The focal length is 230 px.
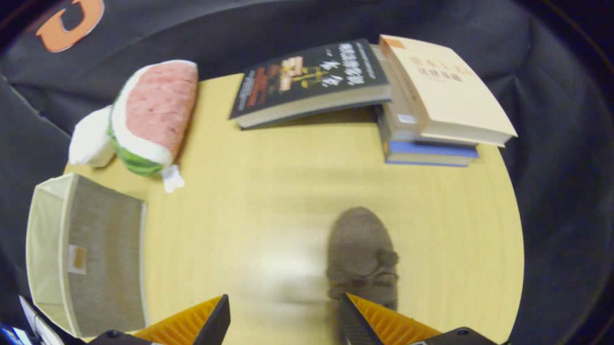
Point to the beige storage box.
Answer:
(82, 256)

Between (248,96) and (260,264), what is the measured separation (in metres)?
0.32

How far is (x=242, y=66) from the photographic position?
574 mm

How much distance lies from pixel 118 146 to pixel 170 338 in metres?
0.36

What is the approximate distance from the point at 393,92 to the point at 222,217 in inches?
13.46

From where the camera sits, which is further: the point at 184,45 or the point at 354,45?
the point at 184,45

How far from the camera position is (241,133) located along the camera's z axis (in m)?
0.39

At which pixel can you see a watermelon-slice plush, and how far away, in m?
[150,116], 0.301 m

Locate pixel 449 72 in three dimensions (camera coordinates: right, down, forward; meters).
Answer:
(0.244, -0.207, 0.289)

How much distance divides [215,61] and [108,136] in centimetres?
37.3

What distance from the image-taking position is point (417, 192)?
0.32m

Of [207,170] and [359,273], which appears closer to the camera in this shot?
[359,273]

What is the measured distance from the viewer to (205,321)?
3.28 inches

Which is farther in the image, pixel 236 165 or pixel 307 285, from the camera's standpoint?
pixel 236 165

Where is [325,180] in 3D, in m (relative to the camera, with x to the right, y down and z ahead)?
(0.028, 0.014, 0.333)

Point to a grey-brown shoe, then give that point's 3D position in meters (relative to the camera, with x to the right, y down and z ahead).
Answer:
(361, 256), at (0.057, 0.096, 0.211)

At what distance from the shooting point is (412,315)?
0.728 ft

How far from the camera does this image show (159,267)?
0.27 metres

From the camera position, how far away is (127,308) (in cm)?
19.6

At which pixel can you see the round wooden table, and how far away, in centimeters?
[270,196], 32.3 centimeters

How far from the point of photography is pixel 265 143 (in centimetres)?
37.7
